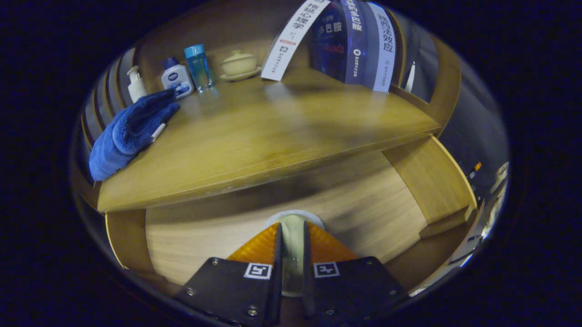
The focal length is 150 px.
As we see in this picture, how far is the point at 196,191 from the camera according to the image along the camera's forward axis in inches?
3.42

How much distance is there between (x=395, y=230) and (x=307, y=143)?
7.09 inches

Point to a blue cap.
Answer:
[171,62]

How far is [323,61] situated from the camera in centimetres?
21.6

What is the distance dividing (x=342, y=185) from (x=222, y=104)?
0.684 ft

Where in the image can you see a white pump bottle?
(136, 84)

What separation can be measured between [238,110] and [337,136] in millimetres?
115

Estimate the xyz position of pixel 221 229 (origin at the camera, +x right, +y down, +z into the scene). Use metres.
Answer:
(-0.095, 0.090, 0.164)

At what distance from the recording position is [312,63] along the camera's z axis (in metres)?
0.27

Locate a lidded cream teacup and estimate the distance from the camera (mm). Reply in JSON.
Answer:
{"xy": [238, 65], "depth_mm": 194}

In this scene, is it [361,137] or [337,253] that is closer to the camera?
[337,253]

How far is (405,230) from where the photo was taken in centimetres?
15.0

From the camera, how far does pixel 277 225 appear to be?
5.31 inches

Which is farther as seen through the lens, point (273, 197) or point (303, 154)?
point (273, 197)

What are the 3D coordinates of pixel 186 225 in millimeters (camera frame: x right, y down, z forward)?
(-161, 97, 164)

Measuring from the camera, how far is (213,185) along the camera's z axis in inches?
3.51

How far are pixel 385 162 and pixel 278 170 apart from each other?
21.1cm

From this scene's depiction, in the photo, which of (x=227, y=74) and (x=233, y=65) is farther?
(x=227, y=74)

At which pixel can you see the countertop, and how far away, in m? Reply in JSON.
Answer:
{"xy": [273, 132], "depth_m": 0.118}

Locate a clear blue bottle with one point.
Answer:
[198, 67]

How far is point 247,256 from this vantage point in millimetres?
80

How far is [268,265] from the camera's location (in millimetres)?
67

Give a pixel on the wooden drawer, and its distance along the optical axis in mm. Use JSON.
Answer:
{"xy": [204, 231], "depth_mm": 161}
